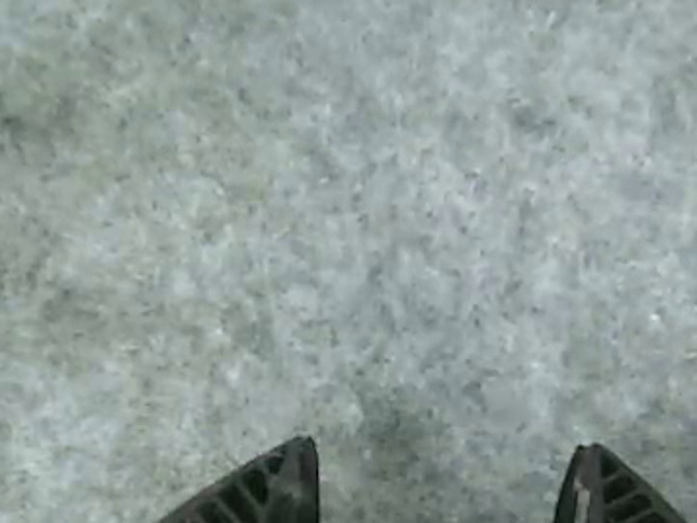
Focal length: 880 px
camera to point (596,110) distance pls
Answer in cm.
Around 14.2 cm

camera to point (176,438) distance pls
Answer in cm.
Around 13.6 cm

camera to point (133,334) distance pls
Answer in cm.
Around 13.9 cm

